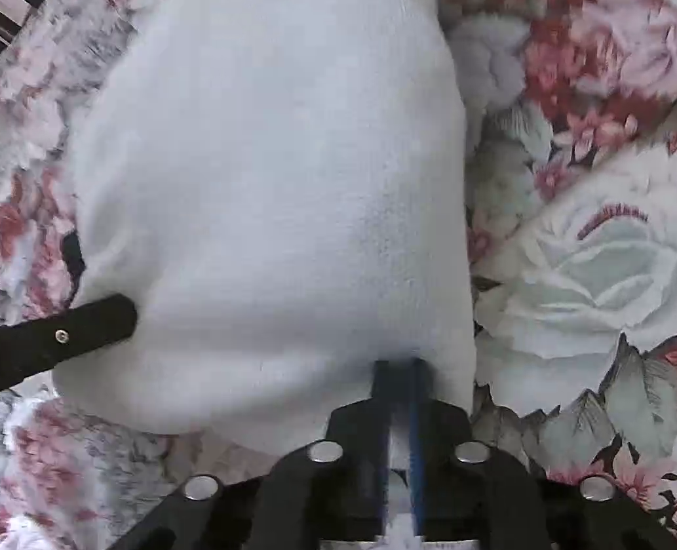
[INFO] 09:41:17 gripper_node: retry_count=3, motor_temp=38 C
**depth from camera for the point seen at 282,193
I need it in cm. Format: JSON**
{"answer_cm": 12}

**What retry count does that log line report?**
3

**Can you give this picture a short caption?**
Gripping pale cloth over floral fabric

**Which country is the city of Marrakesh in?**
Morocco

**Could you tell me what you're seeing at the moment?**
I see a piece of whitish cloth lying on a floral-patterned fabric, with my black gripper fingers at the bottom and another black arm touching the cloth from the left.

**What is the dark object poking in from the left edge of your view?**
A black gripper-like arm with a small screw

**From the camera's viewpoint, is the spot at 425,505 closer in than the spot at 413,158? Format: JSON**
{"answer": true}

